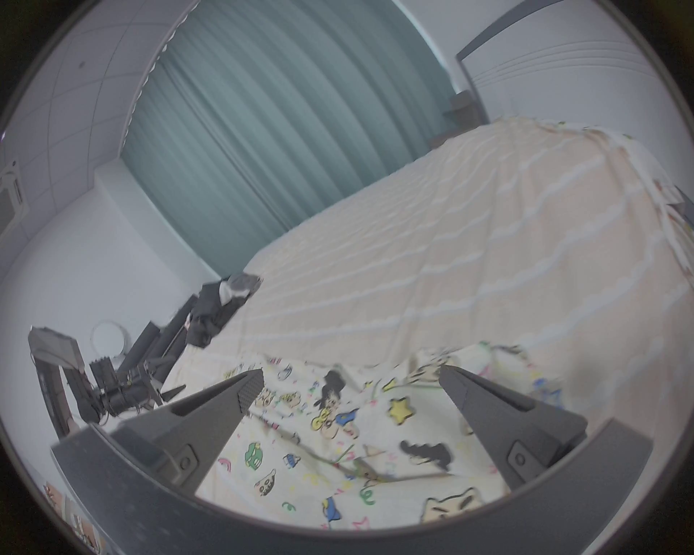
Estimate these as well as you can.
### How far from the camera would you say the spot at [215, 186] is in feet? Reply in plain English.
I'd estimate 4.9 ft.

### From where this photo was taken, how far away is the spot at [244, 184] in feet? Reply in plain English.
That's 4.8 ft.

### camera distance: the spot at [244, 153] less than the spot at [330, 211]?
no

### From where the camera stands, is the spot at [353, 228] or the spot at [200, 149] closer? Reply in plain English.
the spot at [353, 228]

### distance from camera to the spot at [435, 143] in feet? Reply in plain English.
It's about 3.3 ft away.

